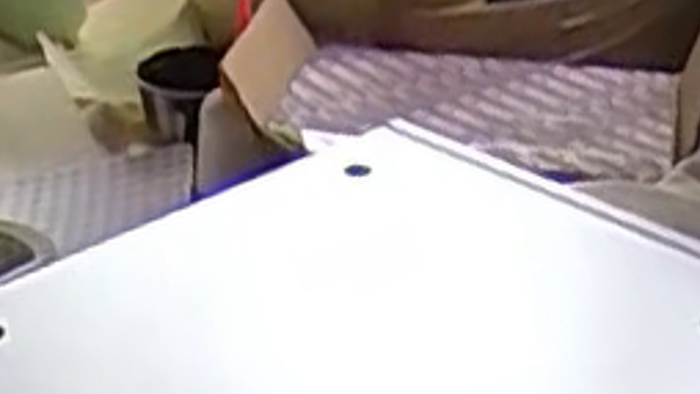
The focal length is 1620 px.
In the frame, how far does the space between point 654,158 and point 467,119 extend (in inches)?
4.24

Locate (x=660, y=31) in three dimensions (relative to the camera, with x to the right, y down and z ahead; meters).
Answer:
(0.193, -0.103, 0.994)

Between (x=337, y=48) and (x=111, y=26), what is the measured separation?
228 millimetres

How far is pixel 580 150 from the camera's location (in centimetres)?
80.7

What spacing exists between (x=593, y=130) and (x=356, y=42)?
0.158 meters

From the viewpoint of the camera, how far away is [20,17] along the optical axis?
3.604 feet

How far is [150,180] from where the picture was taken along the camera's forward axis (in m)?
0.959

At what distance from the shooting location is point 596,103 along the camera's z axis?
2.849 ft

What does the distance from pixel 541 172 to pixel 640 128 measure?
0.069 meters

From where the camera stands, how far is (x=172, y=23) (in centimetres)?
107.7

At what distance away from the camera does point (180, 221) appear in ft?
2.434

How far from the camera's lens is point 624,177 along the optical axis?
2.606 ft

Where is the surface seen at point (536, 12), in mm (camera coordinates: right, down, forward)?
(109, -108, 938)

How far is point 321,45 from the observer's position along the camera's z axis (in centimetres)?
91.0

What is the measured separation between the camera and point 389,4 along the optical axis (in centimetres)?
90.0

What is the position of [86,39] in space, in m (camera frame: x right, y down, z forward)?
(-0.175, -0.105, 1.084)
